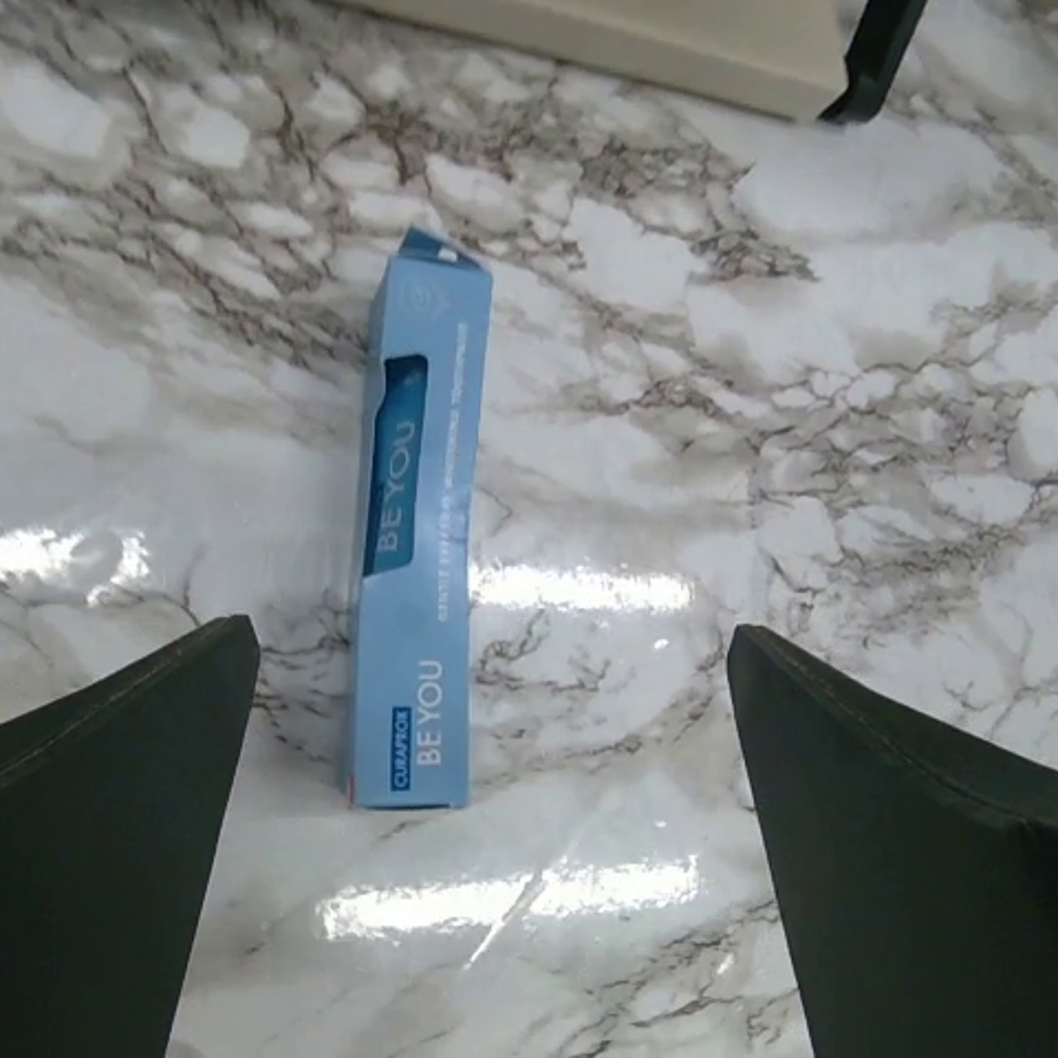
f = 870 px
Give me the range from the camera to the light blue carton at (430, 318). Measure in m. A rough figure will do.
0.25 meters.

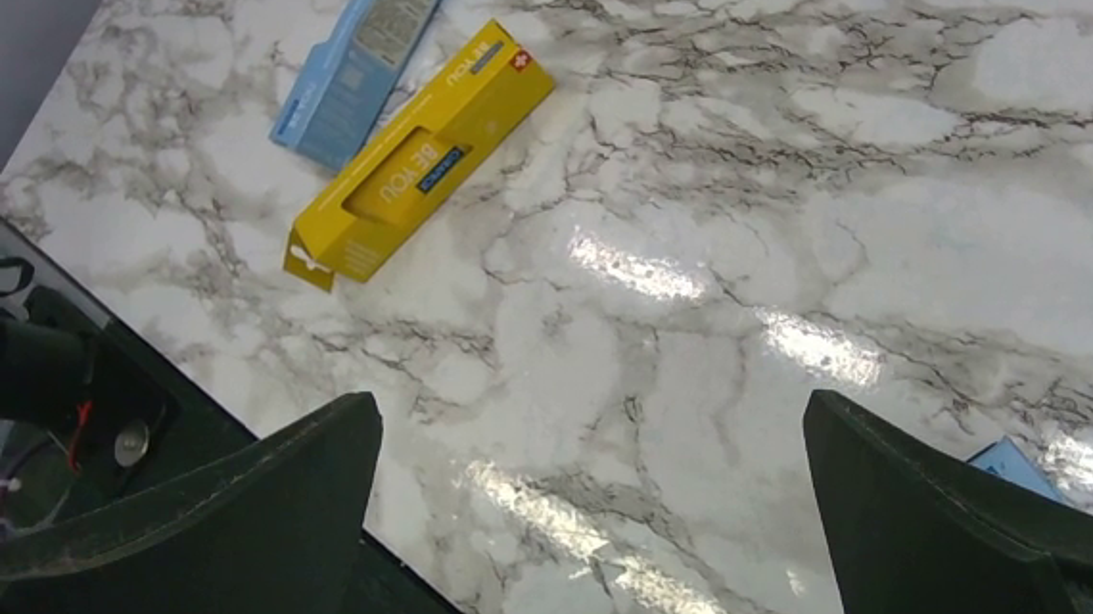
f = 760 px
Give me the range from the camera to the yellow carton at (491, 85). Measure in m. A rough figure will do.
0.39 meters.

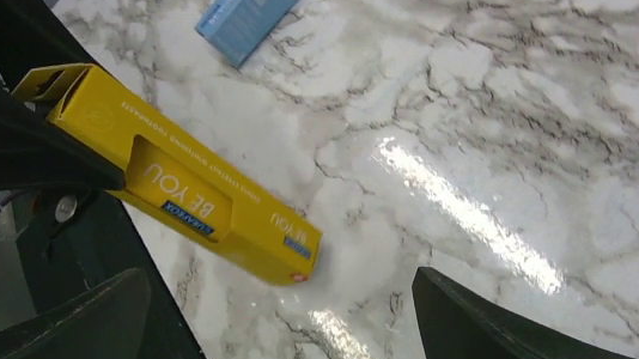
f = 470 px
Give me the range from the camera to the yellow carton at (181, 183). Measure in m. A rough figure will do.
0.24 meters.

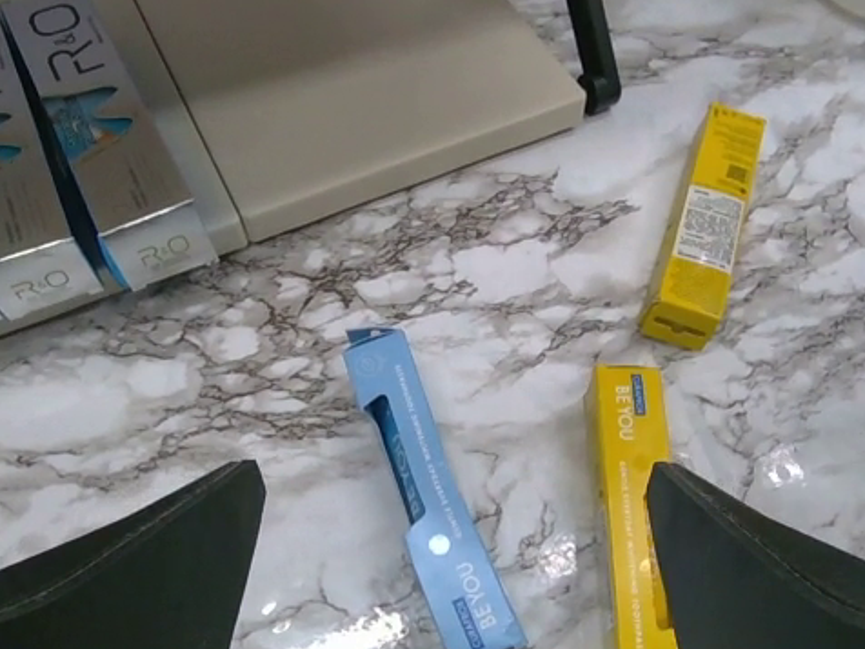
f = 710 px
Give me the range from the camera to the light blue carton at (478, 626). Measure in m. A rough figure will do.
0.30 meters.

